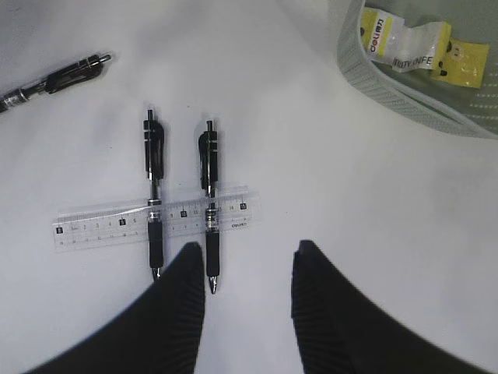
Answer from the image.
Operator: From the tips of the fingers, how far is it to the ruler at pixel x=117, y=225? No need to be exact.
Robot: Close to 228 mm.
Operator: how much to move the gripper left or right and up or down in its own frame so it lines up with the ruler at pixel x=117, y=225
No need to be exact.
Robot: It's 105 mm left and 100 mm down.
